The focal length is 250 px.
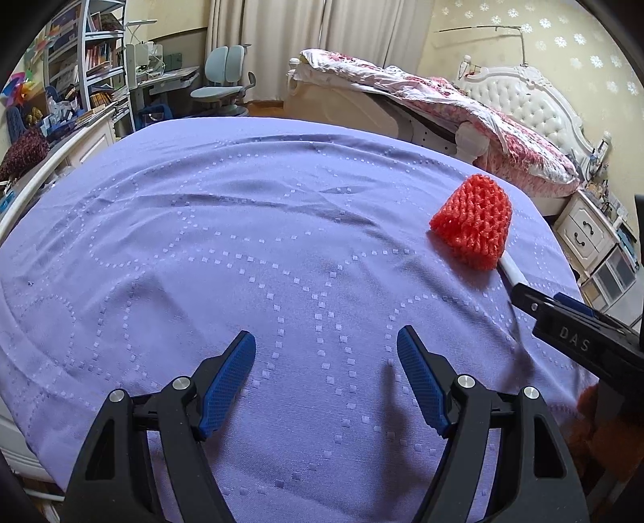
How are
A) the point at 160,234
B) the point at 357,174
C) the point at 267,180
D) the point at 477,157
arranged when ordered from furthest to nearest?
the point at 477,157
the point at 357,174
the point at 267,180
the point at 160,234

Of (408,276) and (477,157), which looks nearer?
(408,276)

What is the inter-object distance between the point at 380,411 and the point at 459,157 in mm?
649

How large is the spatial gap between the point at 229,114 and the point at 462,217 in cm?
230.3

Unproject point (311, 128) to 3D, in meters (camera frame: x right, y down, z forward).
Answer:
(-0.018, -0.206, 0.315)

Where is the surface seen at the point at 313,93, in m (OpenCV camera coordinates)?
(-0.064, -1.139, 1.287)

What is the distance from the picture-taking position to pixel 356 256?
16.7 centimetres

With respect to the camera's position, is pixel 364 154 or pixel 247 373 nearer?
pixel 247 373

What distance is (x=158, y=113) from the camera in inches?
46.52

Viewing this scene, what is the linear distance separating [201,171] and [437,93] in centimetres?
73.7

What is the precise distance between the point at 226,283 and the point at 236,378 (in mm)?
64

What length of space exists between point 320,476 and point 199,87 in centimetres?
270.1

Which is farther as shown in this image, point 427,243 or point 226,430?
point 427,243

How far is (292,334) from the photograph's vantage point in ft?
0.412

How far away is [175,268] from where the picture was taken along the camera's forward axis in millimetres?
138

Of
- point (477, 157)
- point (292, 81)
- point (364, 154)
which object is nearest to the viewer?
point (364, 154)

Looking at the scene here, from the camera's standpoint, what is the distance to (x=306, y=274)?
0.499 ft

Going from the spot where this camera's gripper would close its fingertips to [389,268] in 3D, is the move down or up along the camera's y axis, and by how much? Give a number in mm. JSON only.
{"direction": "up", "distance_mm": 36}

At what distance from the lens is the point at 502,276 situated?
0.574ft

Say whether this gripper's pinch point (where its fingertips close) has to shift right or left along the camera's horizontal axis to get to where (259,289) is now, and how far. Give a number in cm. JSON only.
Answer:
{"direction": "left", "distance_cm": 3.7}

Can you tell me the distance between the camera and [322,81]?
1.071m

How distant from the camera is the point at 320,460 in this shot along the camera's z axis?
8.6 cm

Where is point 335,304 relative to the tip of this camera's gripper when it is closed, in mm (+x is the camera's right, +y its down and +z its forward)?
(7, -15, 11)

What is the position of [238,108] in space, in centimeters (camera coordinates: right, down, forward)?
(-78.5, -149.0, 182.0)

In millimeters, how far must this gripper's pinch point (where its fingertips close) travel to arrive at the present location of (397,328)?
43

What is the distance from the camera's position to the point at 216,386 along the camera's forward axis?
73mm

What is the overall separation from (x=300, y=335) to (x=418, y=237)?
12.6 cm
